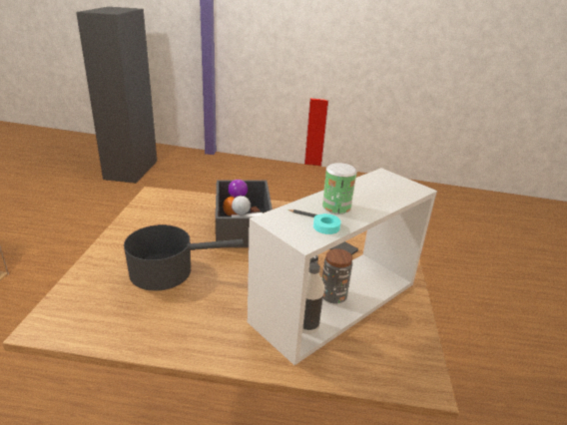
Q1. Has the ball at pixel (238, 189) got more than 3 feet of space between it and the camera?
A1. Yes.

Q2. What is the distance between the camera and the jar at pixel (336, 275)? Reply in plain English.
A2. Somewhere near 4.1 feet.

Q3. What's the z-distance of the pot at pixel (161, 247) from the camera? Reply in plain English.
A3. About 4.8 feet from the camera.

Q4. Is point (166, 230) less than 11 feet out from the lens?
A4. Yes.

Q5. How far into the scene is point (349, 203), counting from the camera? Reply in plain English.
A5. The depth is 3.6 feet.

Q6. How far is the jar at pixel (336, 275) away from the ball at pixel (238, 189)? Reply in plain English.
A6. 1.9 feet

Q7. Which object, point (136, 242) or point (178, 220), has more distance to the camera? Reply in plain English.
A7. Farther: point (178, 220)

